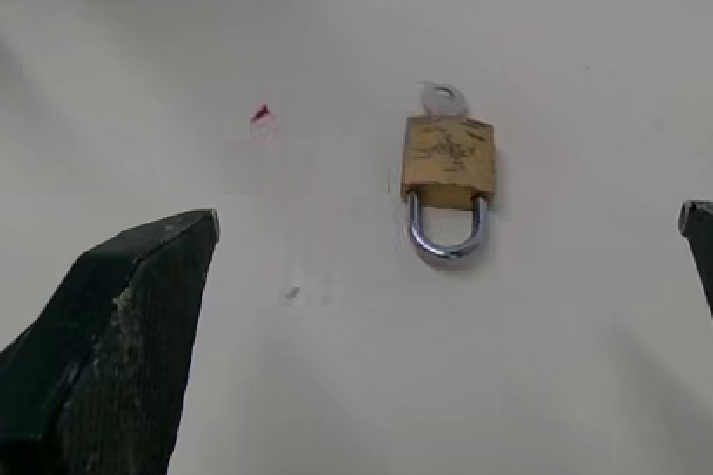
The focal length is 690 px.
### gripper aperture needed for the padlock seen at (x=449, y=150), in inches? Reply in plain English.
0.9 inches, roughly.

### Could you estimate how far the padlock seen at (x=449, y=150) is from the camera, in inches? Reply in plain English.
About 6.9 inches from the camera.

